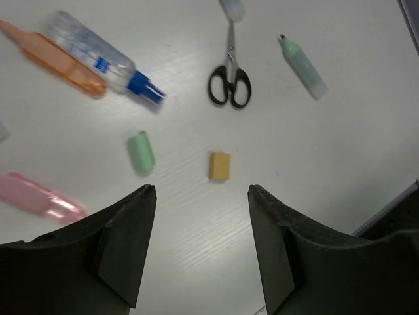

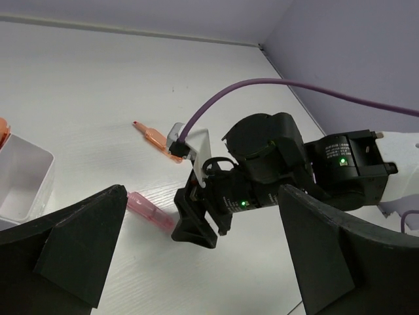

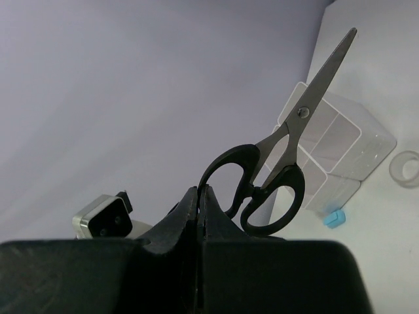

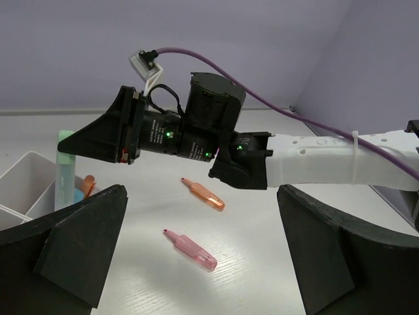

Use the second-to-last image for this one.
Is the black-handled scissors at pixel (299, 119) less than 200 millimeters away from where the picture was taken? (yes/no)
Yes.
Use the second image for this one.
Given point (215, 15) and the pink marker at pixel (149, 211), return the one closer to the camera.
The pink marker at pixel (149, 211).
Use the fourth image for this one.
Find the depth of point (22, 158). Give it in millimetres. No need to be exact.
It's roughly 357 millimeters from the lens.
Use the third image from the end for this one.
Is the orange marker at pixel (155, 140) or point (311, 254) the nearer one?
Point (311, 254), by the look of it.
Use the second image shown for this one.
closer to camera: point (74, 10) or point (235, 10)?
That's point (74, 10).
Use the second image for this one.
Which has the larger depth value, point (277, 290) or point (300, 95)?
Point (300, 95), it's more distant.
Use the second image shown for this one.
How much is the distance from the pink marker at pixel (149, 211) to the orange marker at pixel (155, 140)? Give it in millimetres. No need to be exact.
approx 143 millimeters
